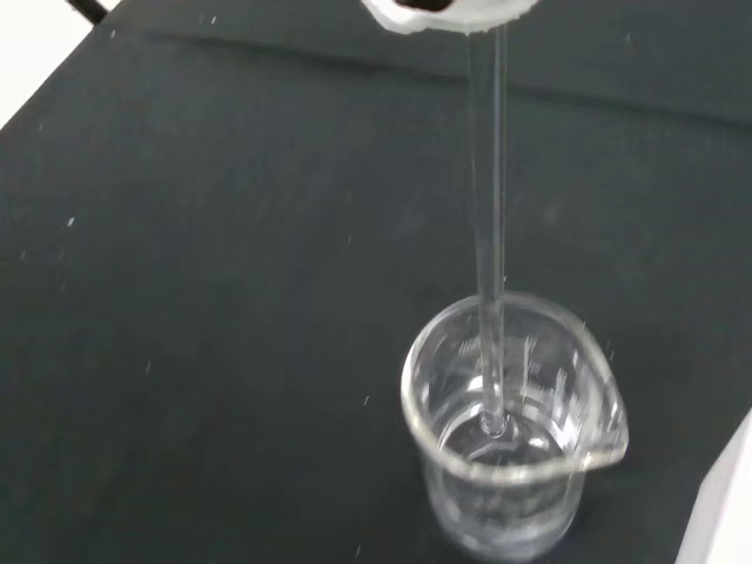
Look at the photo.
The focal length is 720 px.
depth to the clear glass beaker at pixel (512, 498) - 24.1 centimeters
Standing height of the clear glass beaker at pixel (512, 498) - 9.9 centimeters
